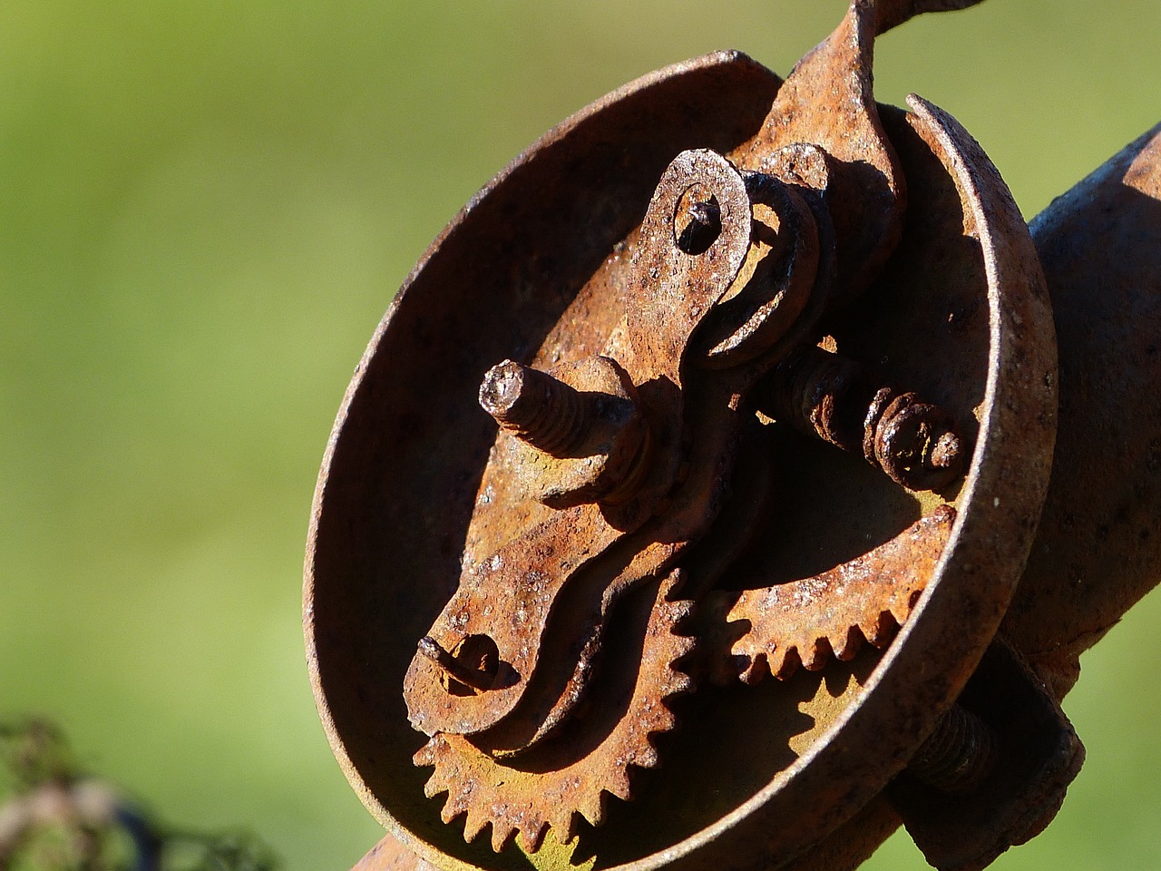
please estimate depth for the small gear at pixel (580, 738)
38.3cm
Looking at the metal screw at pixel (863, 417), how wide is it?
1.2cm
